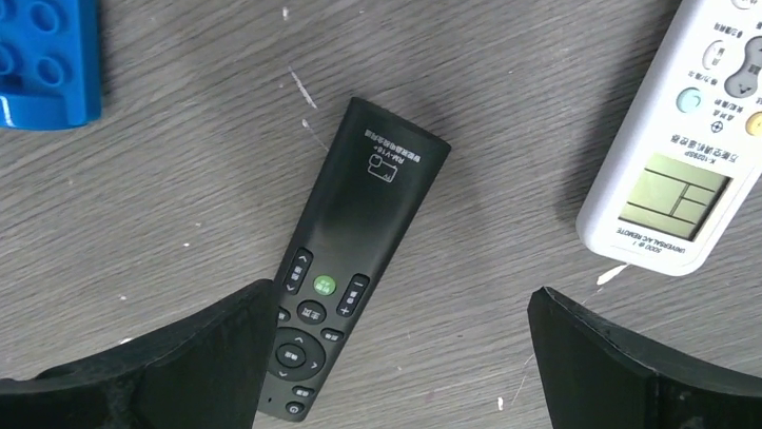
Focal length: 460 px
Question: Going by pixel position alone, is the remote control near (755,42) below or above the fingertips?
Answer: above

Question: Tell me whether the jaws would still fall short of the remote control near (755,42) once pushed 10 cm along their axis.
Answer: no

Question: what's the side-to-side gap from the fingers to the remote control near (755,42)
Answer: 108 mm to the right

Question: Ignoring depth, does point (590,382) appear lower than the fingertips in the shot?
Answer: yes

